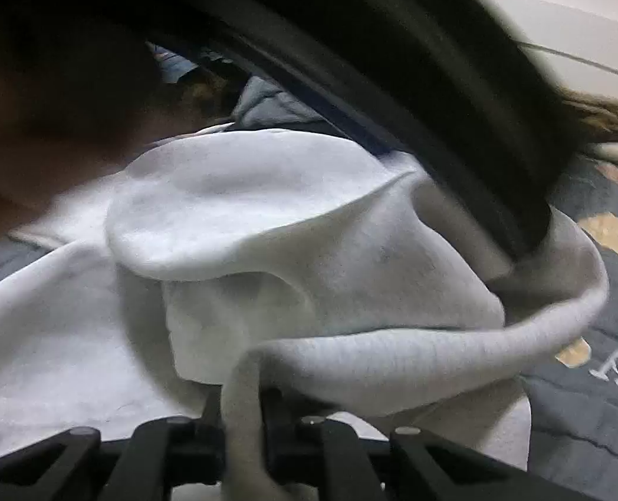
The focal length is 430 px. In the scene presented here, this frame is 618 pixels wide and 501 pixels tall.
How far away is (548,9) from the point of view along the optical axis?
4.251 ft

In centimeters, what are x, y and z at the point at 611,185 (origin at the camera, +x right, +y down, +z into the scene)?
(77.7, -18.5, 91.3)

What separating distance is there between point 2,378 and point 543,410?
0.365 metres

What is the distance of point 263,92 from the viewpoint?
2.716 ft

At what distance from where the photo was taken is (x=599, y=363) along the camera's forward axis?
1.100ft

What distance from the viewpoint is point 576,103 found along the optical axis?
1.134 meters

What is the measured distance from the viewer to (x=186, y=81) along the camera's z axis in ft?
3.573

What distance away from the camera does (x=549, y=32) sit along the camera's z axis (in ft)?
4.339

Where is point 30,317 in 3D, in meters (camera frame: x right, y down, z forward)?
(-0.165, 0.037, 0.221)

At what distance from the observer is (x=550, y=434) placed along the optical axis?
26.4cm

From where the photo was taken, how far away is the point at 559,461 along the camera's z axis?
0.797 ft

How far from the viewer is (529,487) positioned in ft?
0.212

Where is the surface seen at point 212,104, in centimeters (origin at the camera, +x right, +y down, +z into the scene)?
(-26.2, -42.2, 118.3)
